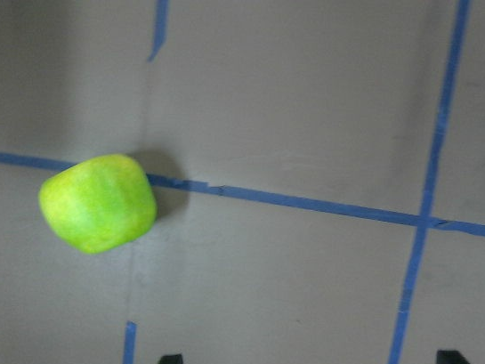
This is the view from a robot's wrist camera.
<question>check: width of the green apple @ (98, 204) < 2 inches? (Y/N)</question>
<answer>N</answer>
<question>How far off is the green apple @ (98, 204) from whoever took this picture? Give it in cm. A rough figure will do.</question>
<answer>30 centimetres.</answer>
